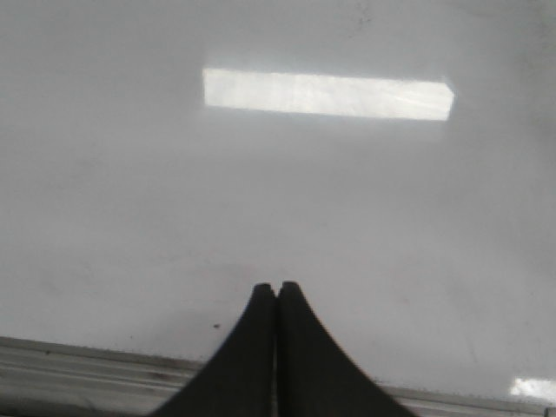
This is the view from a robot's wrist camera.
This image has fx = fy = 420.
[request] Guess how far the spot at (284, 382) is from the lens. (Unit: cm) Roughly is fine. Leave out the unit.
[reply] 8
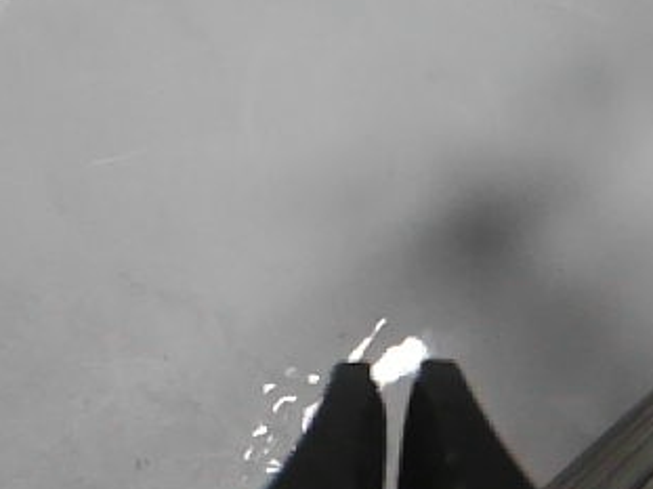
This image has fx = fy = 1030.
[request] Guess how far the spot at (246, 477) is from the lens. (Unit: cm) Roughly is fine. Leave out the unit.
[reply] 27
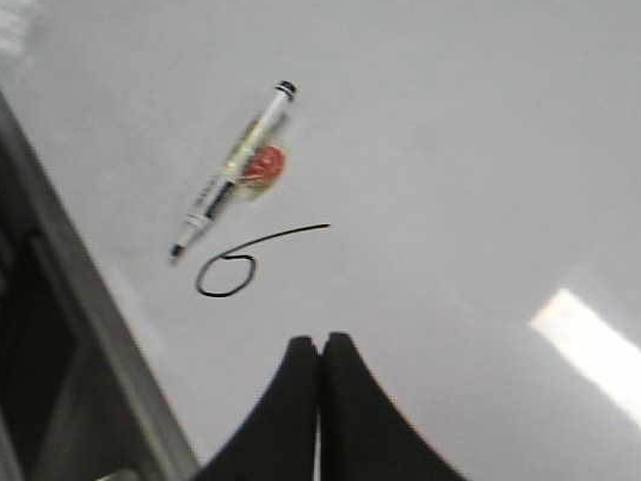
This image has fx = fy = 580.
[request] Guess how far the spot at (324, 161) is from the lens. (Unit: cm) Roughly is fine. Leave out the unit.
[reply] 39
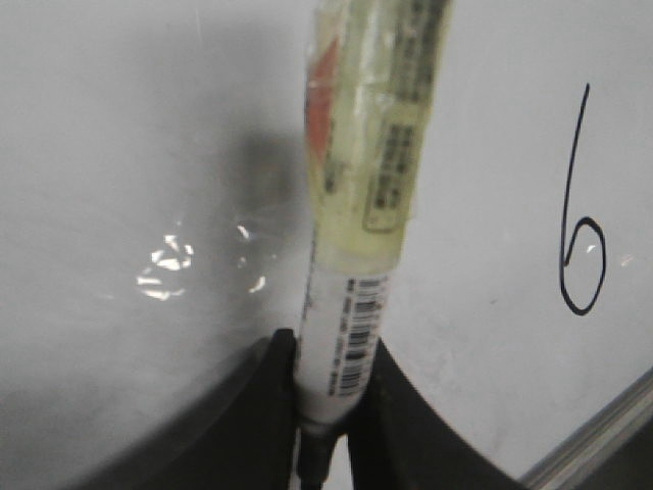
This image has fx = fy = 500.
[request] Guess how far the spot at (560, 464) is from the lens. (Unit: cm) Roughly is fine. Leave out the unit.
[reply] 20
